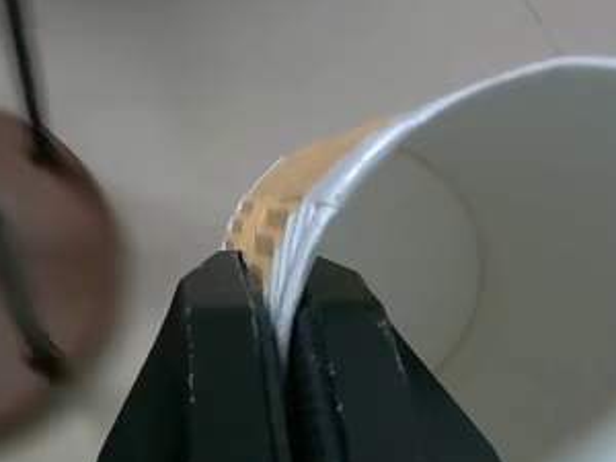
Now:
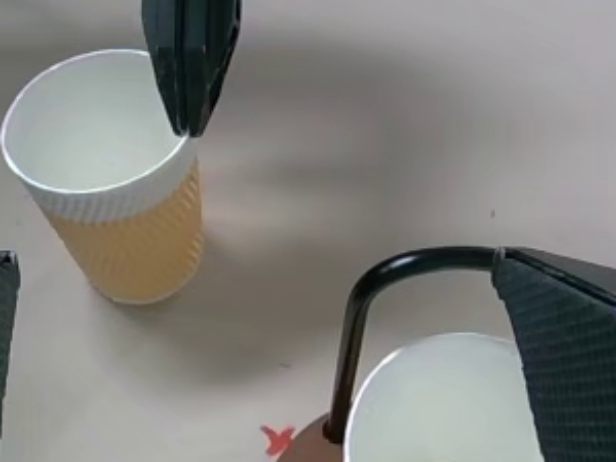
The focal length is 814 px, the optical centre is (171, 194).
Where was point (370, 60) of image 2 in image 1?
out of view
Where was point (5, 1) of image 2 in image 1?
out of view
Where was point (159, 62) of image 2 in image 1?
out of view
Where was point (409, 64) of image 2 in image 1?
out of view
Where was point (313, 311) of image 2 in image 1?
out of view
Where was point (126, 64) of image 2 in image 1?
out of view
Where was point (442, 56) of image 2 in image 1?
out of view
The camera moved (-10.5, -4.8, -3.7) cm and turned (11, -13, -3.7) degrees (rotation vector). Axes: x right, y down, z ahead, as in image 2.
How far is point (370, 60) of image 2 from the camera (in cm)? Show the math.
In image 1: out of view, so can't triangulate
Depth by eye ≈ 41.0 cm
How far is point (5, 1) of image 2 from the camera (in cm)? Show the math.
In image 1: out of view, so can't triangulate
Depth by eye ≈ 45.7 cm
